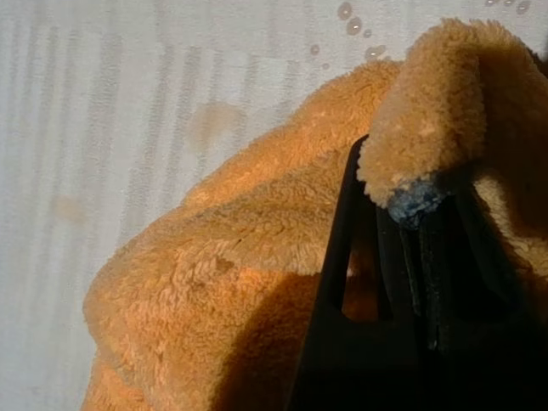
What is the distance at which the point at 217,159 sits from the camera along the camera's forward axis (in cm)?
16.4

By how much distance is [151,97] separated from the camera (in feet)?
0.556

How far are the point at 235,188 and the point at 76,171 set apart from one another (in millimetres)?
65

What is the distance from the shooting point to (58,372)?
0.678 ft

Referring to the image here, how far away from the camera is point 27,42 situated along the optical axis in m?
0.185

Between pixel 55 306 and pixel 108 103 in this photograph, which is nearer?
pixel 108 103

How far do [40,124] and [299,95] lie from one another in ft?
0.296

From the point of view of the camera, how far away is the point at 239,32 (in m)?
0.154

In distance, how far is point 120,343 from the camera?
144 millimetres

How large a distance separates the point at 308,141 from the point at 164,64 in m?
0.057

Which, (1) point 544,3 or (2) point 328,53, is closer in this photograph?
(1) point 544,3

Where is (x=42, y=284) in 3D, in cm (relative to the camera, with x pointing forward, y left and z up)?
(20.2, 7.8, -2.7)

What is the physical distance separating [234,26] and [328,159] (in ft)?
0.172

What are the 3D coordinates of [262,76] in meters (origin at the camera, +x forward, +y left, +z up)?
(0.153, 0.003, 0.036)

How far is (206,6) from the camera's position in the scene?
0.513ft

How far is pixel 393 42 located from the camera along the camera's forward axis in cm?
13.6

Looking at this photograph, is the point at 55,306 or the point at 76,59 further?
the point at 55,306

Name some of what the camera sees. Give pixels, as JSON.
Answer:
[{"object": "cloth", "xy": [460, 106]}]
